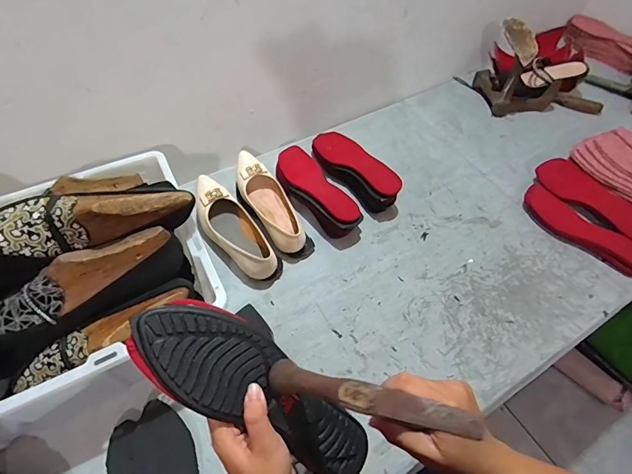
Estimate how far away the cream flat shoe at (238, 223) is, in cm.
72.4
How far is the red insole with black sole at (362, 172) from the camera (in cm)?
83.2
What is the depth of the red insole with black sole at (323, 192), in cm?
78.5
